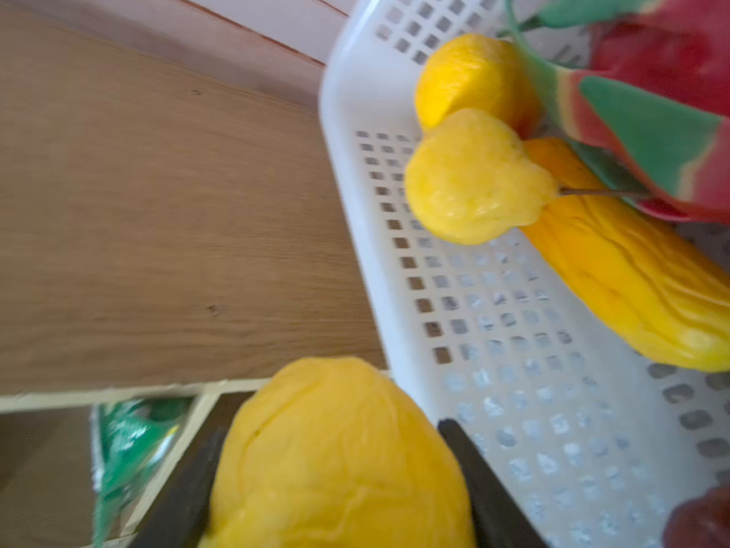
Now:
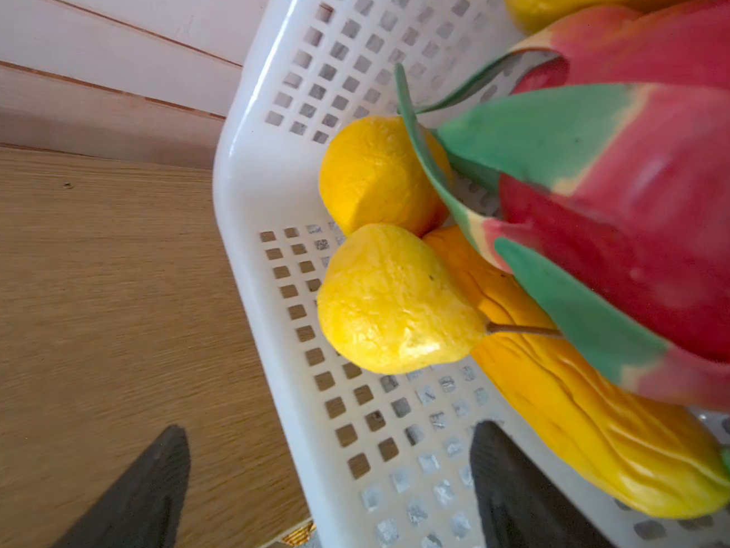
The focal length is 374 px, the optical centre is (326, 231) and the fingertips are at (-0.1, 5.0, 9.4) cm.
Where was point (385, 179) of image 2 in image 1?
[479, 80]
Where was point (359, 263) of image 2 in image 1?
[449, 130]
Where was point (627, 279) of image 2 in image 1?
[696, 77]
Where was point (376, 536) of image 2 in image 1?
[445, 384]
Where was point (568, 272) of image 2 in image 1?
[642, 88]
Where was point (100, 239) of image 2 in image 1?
[218, 134]
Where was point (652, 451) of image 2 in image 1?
[705, 301]
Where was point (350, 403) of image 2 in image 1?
[429, 284]
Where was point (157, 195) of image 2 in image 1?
[263, 114]
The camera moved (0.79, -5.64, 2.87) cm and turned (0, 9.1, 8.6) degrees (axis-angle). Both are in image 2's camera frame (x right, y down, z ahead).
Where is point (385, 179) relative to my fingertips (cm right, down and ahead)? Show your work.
In image 1: (479, 80)
Lens distortion: small
Corrected for the turn = (479, 80) rotated by (0, -9.1, -8.6) degrees = (391, 71)
Shift in y = 71 - 179 = -108 px
Pixels from centre = 71 - 231 = -160 px
Depth = (focal length × move down - pixels from centre × move ahead) / shift = (374 × (-5.64) - (-160) × 2.87) / (-108) = (-2109.36 - (-459.2)) / (-108) = -1650.16 / (-108) = 15.3 cm
Right of the camera = (x - centre x) × depth / focal length = (385 - 326) × 15.3 / 374 = 2.4 cm
Down from the camera = (y - centre y) × depth / focal length = (179 - 231) × 15.3 / 374 = -2.1 cm
Offset = (right, down, depth) - fingertips = (2.4, -2.1, 15.3) - (-0.1, 5.0, 9.4) = (2.5, -7.1, 5.9) cm
Between the fingers? no
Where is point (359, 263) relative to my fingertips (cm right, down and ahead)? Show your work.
In image 1: (449, 130)
Lens distortion: small
Corrected for the turn = (449, 130) rotated by (0, -9.1, -8.6) degrees = (371, 121)
Shift in y = 121 - 263 = -142 px
Pixels from centre = 121 - 231 = -110 px
Depth = (focal length × move down - pixels from centre × move ahead) / shift = (374 × (-5.64) - (-110) × 2.87) / (-142) = (-2109.36 - (-315.7)) / (-142) = -1793.66 / (-142) = 12.6 cm
Right of the camera = (x - centre x) × depth / focal length = (359 - 326) × 12.6 / 374 = 1.1 cm
Down from the camera = (y - centre y) × depth / focal length = (263 - 231) × 12.6 / 374 = 1.1 cm
Offset = (right, down, depth) - fingertips = (1.1, 1.1, 12.6) - (-0.1, 5.0, 9.4) = (1.2, -3.9, 3.2) cm
Between the fingers? no
